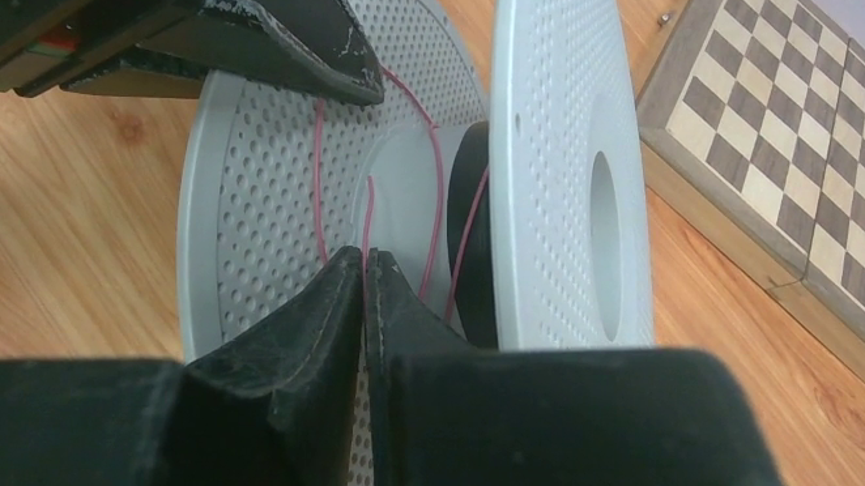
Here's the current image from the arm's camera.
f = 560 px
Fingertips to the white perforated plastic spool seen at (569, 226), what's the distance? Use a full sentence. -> Right now, the white perforated plastic spool seen at (569, 226) is 5.6 cm from the gripper tips.
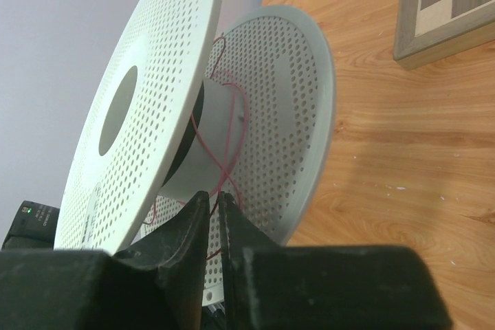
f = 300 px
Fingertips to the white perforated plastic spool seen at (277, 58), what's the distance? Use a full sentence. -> Right now, the white perforated plastic spool seen at (277, 58) is 8.3 cm from the gripper tips.
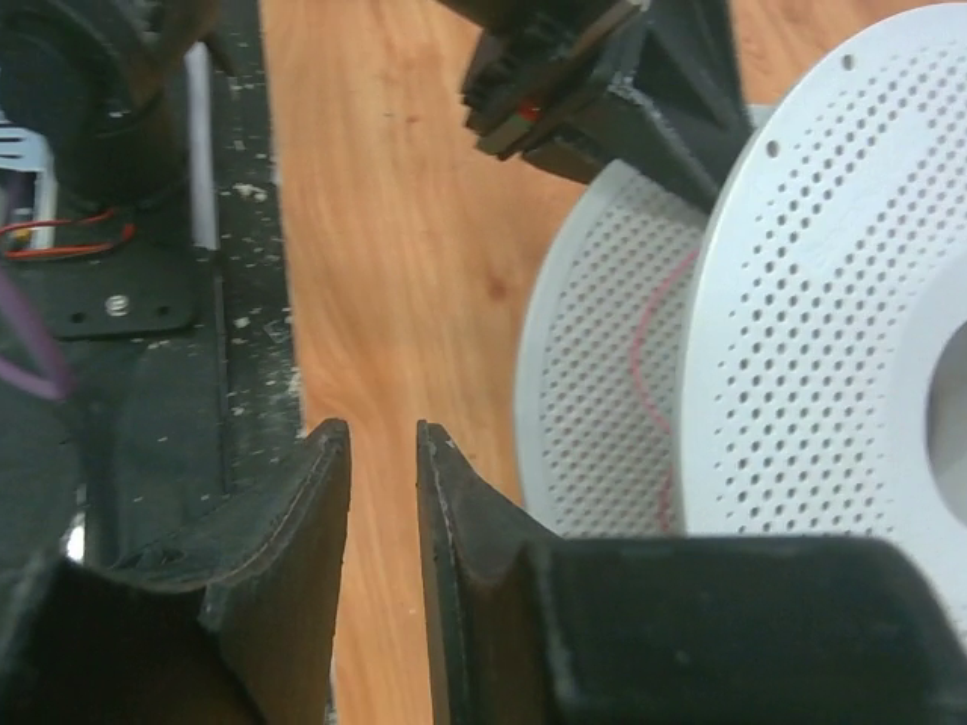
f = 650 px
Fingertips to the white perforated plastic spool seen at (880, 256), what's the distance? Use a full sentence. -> Right now, the white perforated plastic spool seen at (880, 256) is 11.5 cm from the gripper tips.
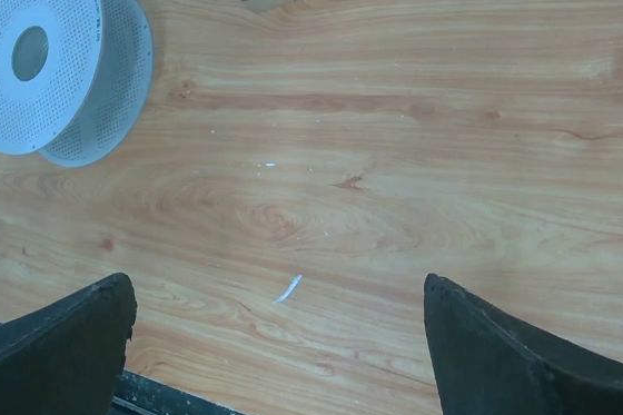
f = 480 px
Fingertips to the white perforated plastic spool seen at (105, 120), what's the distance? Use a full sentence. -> Right now, the white perforated plastic spool seen at (105, 120) is 40.4 cm from the gripper tips.
